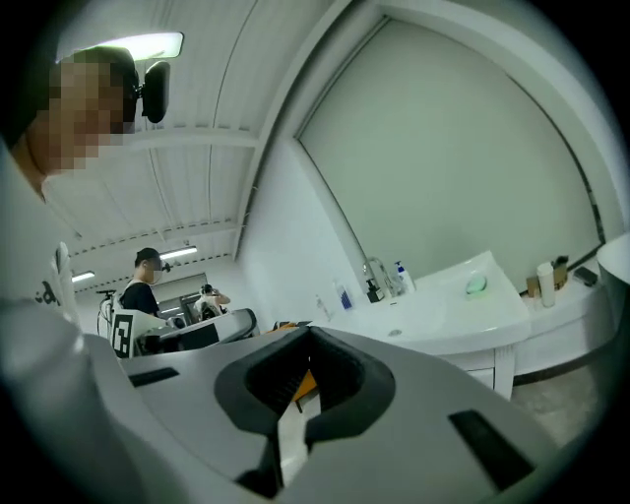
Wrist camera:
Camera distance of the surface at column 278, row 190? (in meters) 1.617m
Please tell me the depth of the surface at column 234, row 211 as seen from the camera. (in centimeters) 265.9cm
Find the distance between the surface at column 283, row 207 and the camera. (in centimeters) 160.4cm
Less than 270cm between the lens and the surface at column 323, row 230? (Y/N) Y
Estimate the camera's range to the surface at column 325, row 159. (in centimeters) 122.6cm
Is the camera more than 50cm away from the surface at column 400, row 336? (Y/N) N
